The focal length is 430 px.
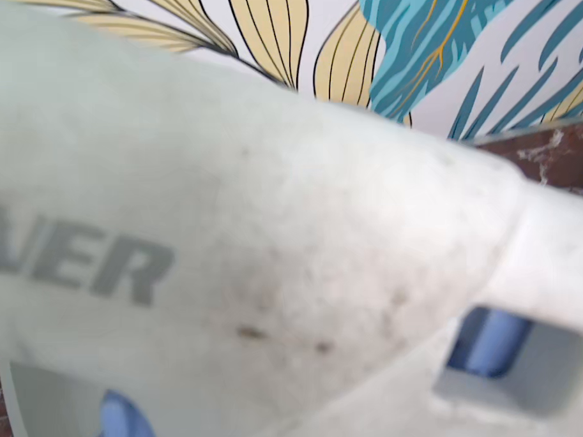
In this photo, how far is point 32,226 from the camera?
0.137ft

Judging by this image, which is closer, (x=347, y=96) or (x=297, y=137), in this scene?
(x=297, y=137)

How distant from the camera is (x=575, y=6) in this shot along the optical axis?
1.875 ft

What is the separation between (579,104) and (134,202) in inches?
32.12

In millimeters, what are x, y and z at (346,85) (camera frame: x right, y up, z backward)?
(66, 155, -552)

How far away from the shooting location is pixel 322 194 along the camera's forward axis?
0.047m

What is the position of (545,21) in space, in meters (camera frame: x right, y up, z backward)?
(0.316, 0.231, -0.575)

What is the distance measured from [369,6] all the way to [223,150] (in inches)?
19.67

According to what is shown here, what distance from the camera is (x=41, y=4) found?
15.20 inches

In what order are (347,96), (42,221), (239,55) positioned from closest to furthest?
(42,221)
(239,55)
(347,96)

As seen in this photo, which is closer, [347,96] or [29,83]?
[29,83]

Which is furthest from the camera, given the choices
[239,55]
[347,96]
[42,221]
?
[347,96]

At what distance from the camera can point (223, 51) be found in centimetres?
47.2

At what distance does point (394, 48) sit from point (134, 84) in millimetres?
538

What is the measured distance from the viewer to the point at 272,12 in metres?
0.460

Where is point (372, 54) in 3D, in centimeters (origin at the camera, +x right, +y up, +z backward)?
(9.5, 18.3, -53.1)

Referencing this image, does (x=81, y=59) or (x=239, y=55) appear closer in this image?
(x=81, y=59)

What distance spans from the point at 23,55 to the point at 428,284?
4.9cm

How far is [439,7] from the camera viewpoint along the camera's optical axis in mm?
516

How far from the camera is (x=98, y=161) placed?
4.3 centimetres

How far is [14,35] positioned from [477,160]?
2.15 inches

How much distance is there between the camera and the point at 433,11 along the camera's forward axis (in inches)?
20.35
